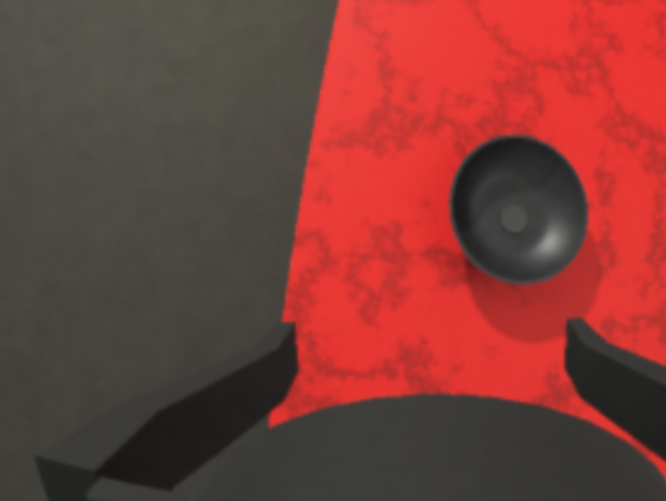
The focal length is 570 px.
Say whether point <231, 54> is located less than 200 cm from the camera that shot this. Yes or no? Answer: Yes.
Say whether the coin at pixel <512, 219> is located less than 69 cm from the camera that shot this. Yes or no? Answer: Yes.
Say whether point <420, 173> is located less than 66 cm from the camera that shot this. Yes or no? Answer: Yes.
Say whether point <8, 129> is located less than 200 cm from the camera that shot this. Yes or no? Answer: Yes.
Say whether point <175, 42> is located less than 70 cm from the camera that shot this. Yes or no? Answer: No.
